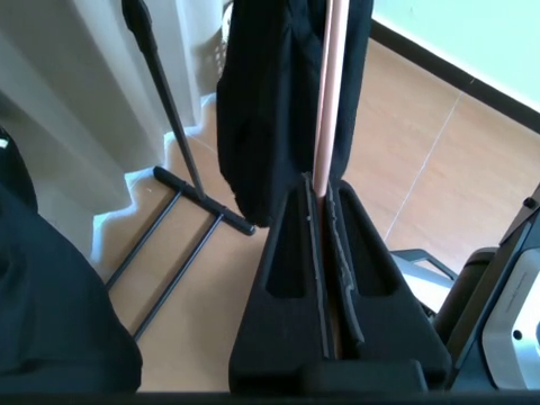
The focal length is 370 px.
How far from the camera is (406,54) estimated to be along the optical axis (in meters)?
1.540

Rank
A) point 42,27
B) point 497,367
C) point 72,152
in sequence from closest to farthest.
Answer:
point 497,367, point 42,27, point 72,152

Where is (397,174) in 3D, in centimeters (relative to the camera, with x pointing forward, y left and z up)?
(135.3, -47.6, 10.4)

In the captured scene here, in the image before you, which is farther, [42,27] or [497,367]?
[42,27]

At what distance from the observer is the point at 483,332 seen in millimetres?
298

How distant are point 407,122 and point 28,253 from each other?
134.4cm

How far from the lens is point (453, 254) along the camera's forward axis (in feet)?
4.062

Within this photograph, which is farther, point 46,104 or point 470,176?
point 470,176

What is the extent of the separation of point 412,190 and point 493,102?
1.761 feet

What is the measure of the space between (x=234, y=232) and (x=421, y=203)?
0.675 metres

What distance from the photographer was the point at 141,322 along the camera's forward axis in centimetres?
115.1

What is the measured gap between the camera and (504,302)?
301 mm

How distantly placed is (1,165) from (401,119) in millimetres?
1327

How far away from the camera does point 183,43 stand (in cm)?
100.4

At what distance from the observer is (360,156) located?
137.8cm

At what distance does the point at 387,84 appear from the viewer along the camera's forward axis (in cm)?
150.6

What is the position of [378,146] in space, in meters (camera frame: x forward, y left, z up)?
(1.397, -0.417, 0.214)

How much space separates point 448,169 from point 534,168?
1.143 ft

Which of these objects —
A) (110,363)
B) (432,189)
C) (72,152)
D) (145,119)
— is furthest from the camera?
(432,189)

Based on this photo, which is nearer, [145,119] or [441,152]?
[145,119]

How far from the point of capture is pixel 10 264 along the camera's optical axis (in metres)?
0.417

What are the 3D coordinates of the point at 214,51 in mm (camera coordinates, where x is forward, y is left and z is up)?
(1212, 179, 493)

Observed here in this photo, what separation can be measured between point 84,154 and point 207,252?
1.585 ft
